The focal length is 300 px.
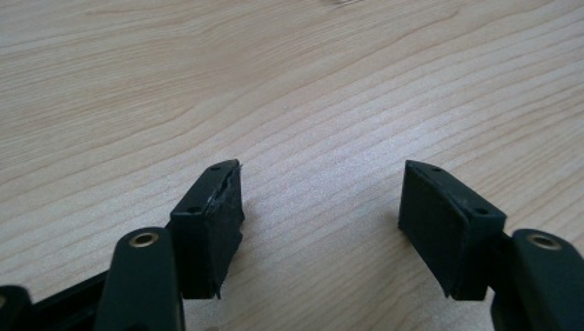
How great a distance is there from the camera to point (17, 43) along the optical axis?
15.6cm

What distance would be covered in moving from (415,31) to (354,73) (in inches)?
1.95

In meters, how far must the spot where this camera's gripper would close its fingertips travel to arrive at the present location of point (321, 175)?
0.005

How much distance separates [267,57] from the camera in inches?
5.92

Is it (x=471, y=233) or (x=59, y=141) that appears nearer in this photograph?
(x=471, y=233)

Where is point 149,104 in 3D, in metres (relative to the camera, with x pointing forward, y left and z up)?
(0.135, 0.065, 0.028)

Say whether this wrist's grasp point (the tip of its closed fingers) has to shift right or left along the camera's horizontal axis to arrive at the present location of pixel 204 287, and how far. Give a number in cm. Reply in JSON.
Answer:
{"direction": "left", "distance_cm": 3.1}

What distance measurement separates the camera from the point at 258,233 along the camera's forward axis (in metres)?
0.10

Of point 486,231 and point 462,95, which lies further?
point 462,95

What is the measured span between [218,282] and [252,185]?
0.05 metres

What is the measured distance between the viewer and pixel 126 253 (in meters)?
0.06

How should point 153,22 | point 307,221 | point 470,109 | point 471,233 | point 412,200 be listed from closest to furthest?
point 471,233
point 412,200
point 307,221
point 470,109
point 153,22

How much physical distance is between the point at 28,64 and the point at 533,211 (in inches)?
9.20

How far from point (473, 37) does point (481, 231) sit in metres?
0.14

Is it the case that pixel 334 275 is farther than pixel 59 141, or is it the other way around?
pixel 59 141

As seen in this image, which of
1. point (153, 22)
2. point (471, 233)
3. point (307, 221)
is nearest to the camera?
point (471, 233)

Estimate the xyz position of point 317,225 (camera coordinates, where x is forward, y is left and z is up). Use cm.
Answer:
(10.6, -0.9, -2.1)

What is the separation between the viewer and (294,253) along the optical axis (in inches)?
3.98

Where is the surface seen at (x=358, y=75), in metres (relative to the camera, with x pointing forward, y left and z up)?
(0.144, -0.032, 0.044)

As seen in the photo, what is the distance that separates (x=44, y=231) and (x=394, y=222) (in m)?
0.12

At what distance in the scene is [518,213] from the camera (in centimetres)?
10.8

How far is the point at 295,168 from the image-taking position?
11.8 centimetres

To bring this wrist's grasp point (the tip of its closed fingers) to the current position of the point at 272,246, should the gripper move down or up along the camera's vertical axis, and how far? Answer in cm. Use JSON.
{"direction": "down", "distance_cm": 2.0}

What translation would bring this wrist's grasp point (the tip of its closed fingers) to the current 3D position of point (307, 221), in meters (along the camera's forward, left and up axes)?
(-0.007, 0.004, -0.012)

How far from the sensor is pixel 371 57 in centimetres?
15.0

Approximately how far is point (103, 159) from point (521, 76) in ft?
0.63

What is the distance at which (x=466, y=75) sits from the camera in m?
0.14
